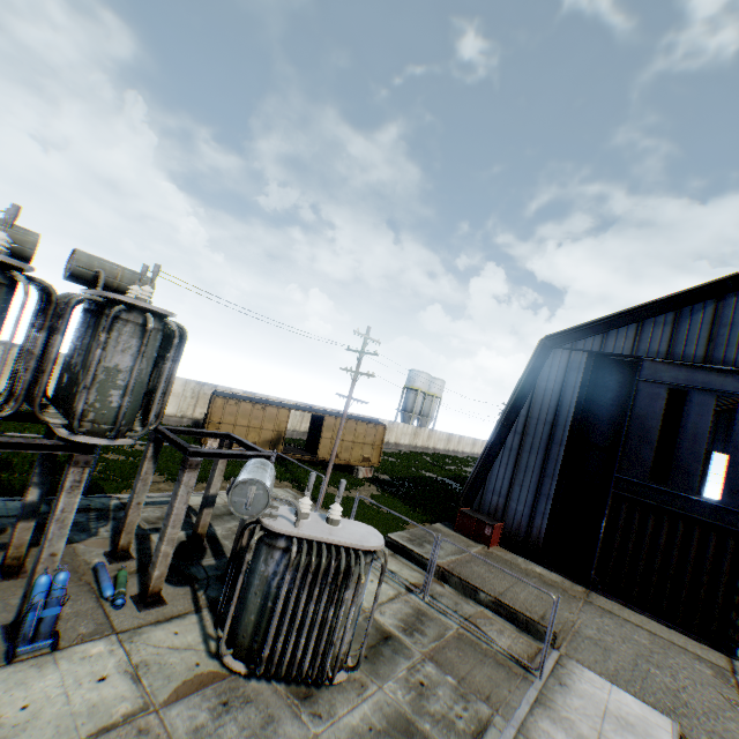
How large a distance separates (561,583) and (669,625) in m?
3.80

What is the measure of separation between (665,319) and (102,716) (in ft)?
72.9

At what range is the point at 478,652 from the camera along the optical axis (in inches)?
403

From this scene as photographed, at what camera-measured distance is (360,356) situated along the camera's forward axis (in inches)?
766

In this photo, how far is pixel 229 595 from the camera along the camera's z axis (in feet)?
32.0

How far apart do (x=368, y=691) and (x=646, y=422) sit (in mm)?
15497

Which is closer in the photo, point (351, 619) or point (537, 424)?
point (351, 619)

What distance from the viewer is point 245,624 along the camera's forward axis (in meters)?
7.54

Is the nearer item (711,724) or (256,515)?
(256,515)

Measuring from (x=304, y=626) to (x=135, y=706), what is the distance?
2902mm

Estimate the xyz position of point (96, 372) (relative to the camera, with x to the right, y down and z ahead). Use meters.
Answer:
(-5.25, 0.06, 7.11)

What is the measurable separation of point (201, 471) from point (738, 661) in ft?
74.6

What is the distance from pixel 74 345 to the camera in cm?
809

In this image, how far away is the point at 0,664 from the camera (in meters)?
6.26

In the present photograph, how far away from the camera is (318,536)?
7.66 metres

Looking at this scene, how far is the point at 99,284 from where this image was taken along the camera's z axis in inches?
328

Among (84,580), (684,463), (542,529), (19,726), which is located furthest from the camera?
(542,529)

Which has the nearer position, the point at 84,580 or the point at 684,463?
the point at 84,580

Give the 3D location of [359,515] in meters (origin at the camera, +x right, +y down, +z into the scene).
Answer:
(-0.50, 7.50, 18.97)

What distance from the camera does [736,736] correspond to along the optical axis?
957 cm

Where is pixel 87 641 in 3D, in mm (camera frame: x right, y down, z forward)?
(-5480, 5278, 7172)

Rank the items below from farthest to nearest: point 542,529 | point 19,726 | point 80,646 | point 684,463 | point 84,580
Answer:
point 542,529
point 684,463
point 84,580
point 80,646
point 19,726

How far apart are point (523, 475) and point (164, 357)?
1726 cm
